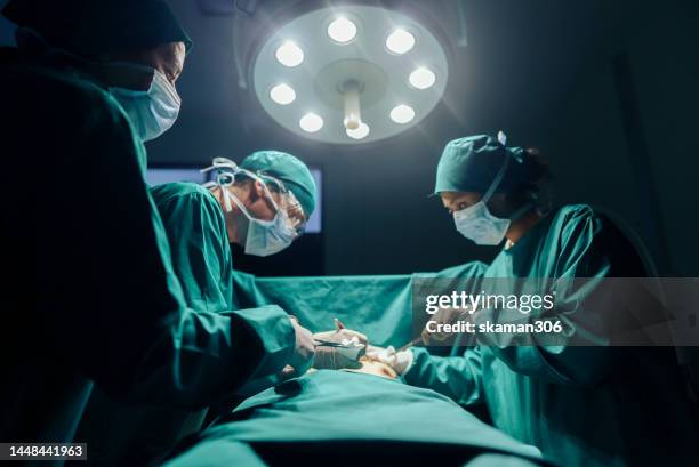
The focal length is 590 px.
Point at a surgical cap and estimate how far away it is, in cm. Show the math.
Position in the image: (482, 166)
Edge pixels: (438, 167), (535, 164)
Apparent span = √((535 - 438)² + (167 - 164)²) = 97 px
Physical span ≈ 21.9 cm
Distance = focal length × physical span / apparent span = 590 × 21.9 / 97 = 133.2 cm
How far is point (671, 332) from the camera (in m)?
1.075
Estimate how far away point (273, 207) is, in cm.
130.6
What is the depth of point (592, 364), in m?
1.015
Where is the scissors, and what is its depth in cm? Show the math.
Position in the image: (344, 348)
Edge pixels: (315, 341), (364, 352)
Apparent span = √((364 - 315)² + (352 - 341)²) = 50 px
Physical span ≈ 10.1 cm
Distance = focal length × physical span / apparent span = 590 × 10.1 / 50 = 119.2 cm
